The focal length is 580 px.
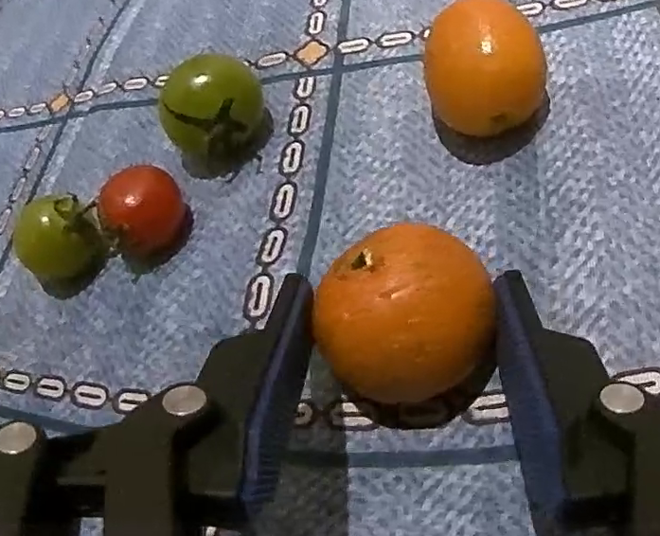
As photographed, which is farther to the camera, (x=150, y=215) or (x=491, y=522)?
(x=150, y=215)

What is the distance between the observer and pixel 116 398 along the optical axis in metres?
0.153

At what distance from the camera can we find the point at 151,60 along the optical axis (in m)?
0.231

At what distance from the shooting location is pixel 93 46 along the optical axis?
0.835 ft

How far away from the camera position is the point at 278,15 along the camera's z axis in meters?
0.218

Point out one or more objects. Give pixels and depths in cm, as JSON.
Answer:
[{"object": "large orange", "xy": [401, 310], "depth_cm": 10.8}, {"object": "small green tomato", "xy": [57, 237], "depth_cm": 16.6}, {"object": "small red tomato", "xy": [142, 207], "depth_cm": 16.2}, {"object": "larger green tomato", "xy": [210, 105], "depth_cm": 16.8}]

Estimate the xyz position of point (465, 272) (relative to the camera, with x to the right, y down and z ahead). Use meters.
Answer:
(0.026, 0.001, 0.112)

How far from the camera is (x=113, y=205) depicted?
0.162 meters

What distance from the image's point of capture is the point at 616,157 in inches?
5.37

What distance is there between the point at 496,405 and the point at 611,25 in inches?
4.83

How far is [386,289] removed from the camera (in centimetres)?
10.9

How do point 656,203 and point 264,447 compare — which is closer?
point 264,447

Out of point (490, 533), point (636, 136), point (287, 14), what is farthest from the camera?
point (287, 14)

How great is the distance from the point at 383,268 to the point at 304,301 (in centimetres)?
1.8

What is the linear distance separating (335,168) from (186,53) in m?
0.101

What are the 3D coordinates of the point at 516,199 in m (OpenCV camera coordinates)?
(0.047, -0.017, 0.143)

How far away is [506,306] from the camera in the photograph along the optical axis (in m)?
0.108

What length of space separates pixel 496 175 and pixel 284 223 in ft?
0.199
